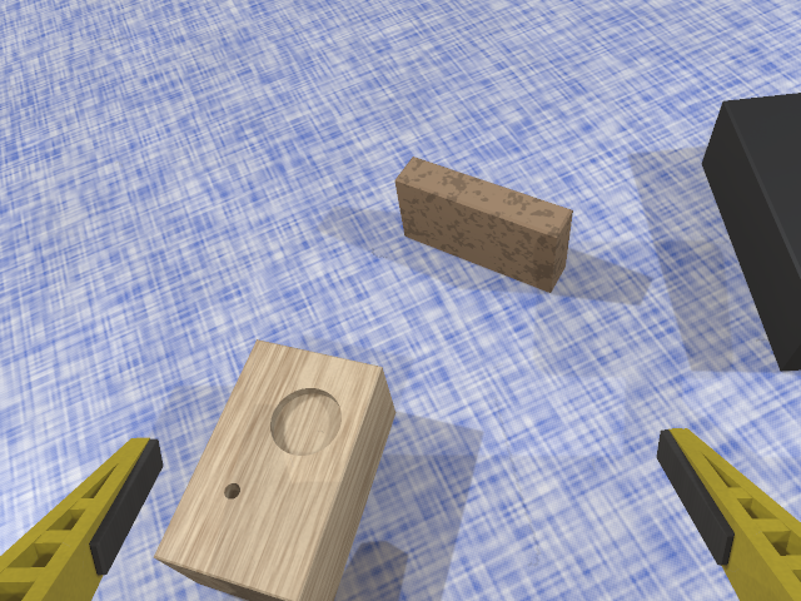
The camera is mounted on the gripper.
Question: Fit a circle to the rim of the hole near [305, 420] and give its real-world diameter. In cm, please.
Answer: About 2.0 centimetres

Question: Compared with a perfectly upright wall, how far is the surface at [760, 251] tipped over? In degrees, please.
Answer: About 0 degrees

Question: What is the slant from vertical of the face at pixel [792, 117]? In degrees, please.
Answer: About 90 degrees

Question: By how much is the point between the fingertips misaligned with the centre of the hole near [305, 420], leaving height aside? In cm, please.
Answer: About 3.9 centimetres

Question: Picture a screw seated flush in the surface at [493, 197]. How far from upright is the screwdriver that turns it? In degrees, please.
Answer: About 0 degrees

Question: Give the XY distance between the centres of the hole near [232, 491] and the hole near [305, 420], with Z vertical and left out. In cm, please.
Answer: About 2.6 centimetres

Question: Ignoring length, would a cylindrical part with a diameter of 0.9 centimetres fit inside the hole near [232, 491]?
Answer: No

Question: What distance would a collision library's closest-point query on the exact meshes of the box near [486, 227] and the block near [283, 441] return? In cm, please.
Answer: About 6.2 centimetres

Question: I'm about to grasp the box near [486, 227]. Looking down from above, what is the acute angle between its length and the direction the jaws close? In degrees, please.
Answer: About 32 degrees

